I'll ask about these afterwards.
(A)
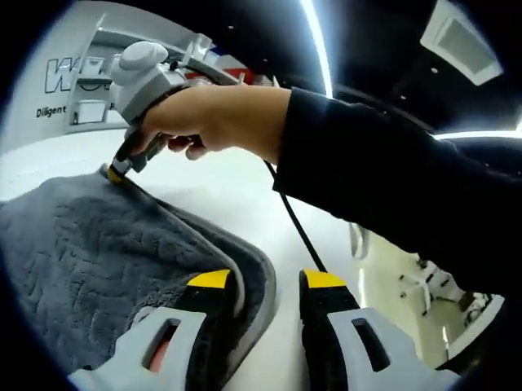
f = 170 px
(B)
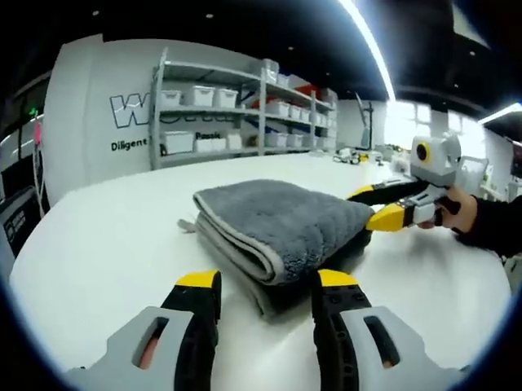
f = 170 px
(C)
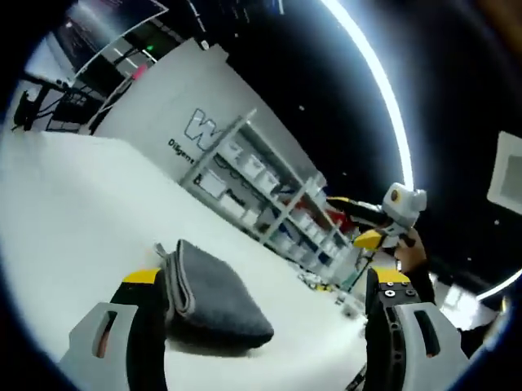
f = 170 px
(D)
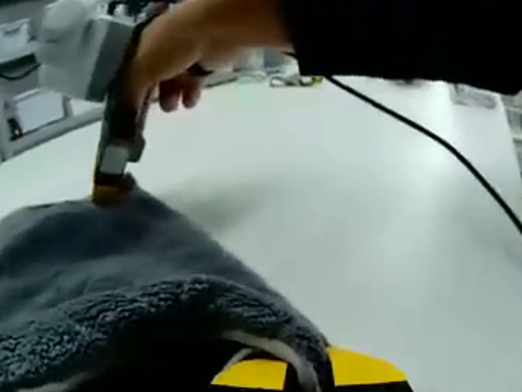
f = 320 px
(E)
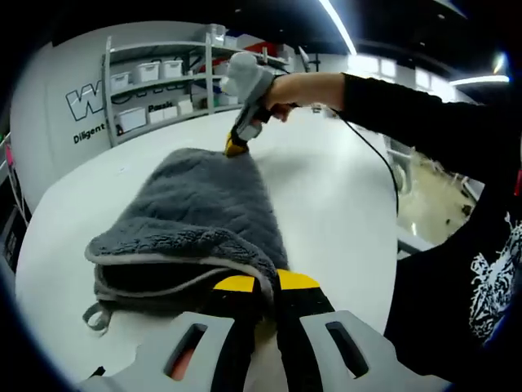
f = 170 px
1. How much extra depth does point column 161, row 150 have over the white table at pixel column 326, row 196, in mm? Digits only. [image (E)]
240
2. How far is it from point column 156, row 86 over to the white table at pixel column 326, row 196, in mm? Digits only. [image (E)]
2674
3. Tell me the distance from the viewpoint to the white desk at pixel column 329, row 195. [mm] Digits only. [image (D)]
292
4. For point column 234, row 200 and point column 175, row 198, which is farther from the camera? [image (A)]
point column 234, row 200
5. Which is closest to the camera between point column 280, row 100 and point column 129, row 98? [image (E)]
point column 280, row 100
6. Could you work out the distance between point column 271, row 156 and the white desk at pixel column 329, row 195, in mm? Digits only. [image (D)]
142
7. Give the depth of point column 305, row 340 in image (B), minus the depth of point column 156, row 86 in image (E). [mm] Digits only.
-1640
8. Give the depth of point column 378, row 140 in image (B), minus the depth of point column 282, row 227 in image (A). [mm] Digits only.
3909
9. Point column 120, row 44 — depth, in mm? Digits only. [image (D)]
188
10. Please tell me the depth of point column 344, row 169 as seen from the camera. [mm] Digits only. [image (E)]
317
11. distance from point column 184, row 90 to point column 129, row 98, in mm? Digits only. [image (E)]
940
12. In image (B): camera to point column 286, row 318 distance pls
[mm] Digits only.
112
